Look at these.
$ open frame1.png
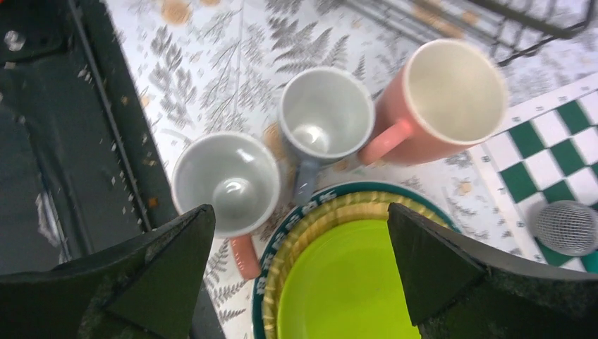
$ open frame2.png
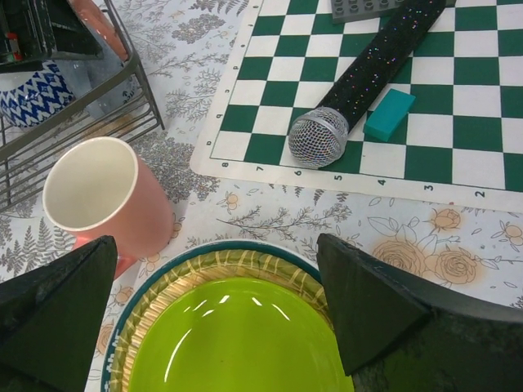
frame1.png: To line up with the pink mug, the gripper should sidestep right.
